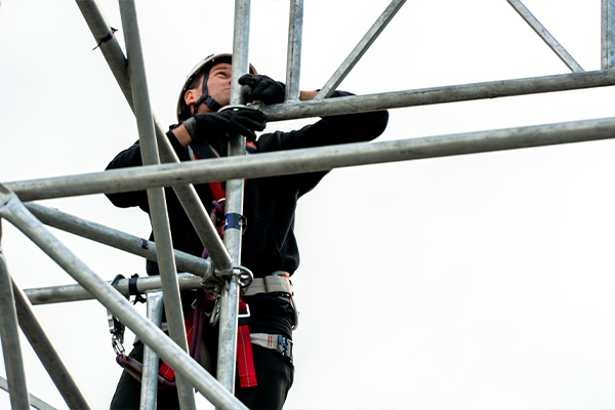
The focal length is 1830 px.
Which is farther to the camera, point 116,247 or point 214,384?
point 116,247

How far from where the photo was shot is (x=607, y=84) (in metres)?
9.25

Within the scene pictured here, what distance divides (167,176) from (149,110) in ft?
2.77

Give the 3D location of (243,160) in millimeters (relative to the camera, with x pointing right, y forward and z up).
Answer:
(-221, 6312, 154)

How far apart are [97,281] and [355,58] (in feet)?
11.2

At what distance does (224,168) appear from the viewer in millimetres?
6305

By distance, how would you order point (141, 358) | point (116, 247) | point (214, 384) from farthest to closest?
point (141, 358), point (116, 247), point (214, 384)

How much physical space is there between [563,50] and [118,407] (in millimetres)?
2967

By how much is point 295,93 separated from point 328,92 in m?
0.25

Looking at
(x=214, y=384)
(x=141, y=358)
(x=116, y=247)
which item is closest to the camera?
(x=214, y=384)

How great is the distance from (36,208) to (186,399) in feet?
3.44

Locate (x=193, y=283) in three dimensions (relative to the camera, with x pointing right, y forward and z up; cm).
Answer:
(-55, 888, -38)

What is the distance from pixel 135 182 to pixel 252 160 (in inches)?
17.3

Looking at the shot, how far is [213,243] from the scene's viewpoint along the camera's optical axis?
8.24 m

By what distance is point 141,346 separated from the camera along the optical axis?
10062 millimetres

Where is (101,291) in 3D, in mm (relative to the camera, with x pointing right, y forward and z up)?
(-730, 6504, -307)

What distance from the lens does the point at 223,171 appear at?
6.31 meters

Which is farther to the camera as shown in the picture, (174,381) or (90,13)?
(174,381)

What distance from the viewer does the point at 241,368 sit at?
9.42 meters

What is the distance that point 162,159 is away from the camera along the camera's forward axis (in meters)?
7.96

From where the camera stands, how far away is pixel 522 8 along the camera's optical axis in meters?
9.80

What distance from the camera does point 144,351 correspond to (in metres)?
9.35

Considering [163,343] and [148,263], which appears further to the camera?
[148,263]
